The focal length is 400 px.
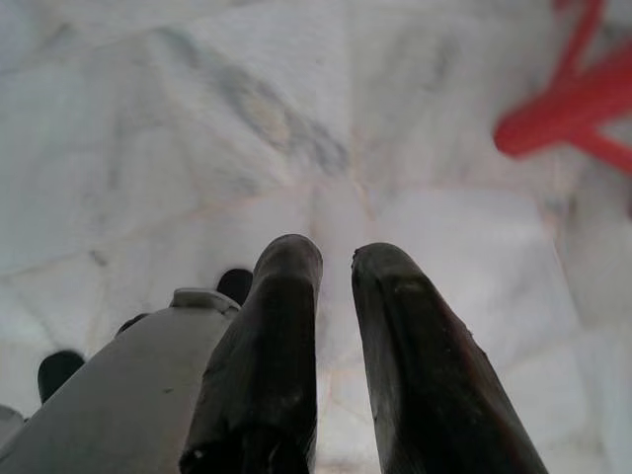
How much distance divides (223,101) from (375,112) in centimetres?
26.2

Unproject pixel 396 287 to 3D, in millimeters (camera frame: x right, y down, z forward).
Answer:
(15, 10, 70)

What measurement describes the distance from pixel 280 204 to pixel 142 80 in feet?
1.019

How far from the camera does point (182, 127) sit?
66.4 centimetres

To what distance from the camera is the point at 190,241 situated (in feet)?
2.144

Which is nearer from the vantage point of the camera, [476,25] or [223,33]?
[223,33]

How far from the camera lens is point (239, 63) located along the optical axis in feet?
2.232

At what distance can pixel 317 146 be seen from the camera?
0.683 metres

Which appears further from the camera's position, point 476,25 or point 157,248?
point 476,25

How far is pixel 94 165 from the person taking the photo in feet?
2.129

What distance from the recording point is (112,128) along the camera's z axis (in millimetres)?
655

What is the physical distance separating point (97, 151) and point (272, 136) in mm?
285

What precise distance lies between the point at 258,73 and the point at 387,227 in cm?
34.4

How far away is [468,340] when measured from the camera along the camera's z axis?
65mm

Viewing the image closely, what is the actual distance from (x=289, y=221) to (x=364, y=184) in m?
0.144

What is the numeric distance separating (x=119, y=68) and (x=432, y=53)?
1.805 feet

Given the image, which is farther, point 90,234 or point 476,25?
point 476,25

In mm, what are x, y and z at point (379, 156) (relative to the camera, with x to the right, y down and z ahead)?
(114, -133, 692)

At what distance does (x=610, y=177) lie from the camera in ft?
2.500

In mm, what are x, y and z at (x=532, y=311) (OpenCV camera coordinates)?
(389, 138, 705)

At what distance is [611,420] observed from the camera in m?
0.708
